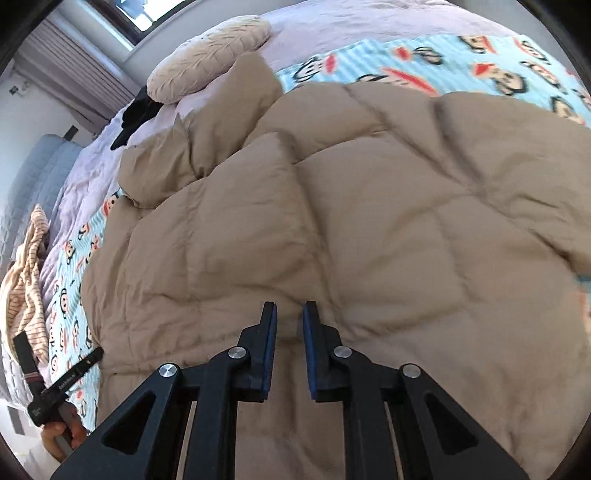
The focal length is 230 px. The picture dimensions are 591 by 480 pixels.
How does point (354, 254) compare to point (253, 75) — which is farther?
point (253, 75)

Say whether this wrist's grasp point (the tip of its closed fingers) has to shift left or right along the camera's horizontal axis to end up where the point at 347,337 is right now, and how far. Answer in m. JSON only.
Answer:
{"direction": "right", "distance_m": 0.028}

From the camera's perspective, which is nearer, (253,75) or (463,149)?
(463,149)

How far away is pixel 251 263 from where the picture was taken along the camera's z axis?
0.427 ft

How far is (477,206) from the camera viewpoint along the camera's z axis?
9.2cm

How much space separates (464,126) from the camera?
0.341 ft

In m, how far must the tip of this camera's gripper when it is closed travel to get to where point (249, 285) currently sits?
0.030

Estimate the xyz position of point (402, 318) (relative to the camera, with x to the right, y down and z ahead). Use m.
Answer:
(0.053, 0.031, 0.096)

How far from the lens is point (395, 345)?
9.3cm

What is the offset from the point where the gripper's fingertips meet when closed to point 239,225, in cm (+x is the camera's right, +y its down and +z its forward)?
(-3.2, -5.3, 0.7)

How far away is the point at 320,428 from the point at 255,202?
135mm

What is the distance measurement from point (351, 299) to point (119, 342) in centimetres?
22.6

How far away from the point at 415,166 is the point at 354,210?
0.049 m

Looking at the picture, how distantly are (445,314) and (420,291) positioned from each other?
1.7cm

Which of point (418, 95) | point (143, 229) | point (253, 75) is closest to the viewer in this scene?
point (418, 95)

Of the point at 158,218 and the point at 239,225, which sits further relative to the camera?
the point at 158,218

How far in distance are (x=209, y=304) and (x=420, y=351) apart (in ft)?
0.423

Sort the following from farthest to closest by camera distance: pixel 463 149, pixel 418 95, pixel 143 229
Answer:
1. pixel 143 229
2. pixel 418 95
3. pixel 463 149

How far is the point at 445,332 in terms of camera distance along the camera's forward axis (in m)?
0.083

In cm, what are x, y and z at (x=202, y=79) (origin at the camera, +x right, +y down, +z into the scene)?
(-19.4, -38.4, 36.9)

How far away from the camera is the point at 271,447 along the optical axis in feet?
0.314

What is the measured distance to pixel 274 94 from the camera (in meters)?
0.168

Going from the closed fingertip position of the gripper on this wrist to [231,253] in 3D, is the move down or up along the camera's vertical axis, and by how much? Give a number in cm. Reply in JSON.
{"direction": "up", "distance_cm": 3.6}

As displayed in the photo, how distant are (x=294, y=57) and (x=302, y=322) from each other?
1.284 ft

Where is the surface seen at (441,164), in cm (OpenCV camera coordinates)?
(9.3, -5.4, 10.9)

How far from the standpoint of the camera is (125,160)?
224mm

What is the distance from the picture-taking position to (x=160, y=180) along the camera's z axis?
19.6 centimetres
